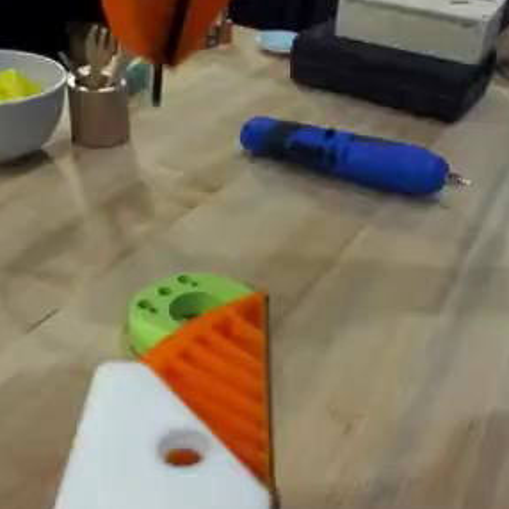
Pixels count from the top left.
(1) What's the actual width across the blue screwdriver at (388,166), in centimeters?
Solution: about 4.3cm
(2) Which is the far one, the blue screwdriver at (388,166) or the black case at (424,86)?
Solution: the black case
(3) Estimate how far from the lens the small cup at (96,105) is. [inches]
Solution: about 24.5in
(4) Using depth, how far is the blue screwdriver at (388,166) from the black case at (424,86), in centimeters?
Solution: about 22.6cm
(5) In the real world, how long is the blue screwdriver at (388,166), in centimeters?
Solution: about 23.0cm
